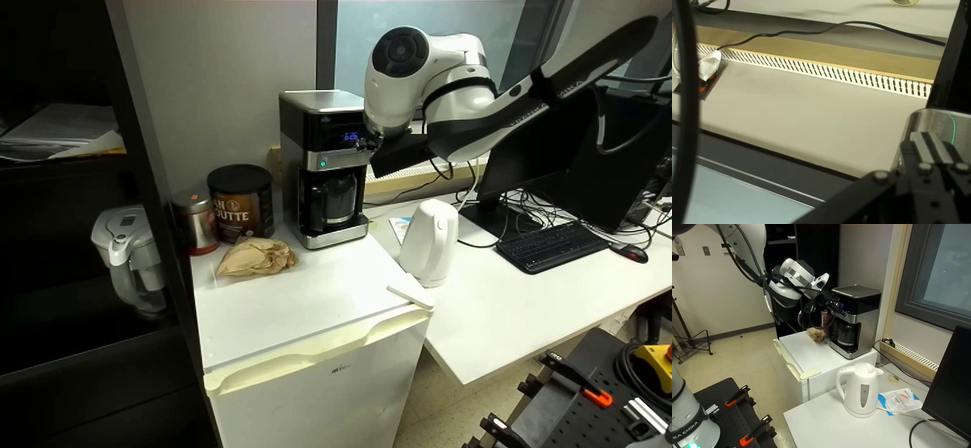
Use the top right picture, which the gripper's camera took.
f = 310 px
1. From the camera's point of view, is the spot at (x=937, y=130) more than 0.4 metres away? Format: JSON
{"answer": false}
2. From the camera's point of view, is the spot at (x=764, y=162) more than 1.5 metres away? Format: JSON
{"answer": false}
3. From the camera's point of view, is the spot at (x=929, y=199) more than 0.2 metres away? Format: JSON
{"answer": false}
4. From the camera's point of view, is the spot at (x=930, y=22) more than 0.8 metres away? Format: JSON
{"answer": false}
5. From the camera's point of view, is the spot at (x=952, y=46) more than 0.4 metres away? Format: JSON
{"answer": false}
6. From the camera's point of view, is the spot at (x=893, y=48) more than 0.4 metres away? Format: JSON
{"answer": true}
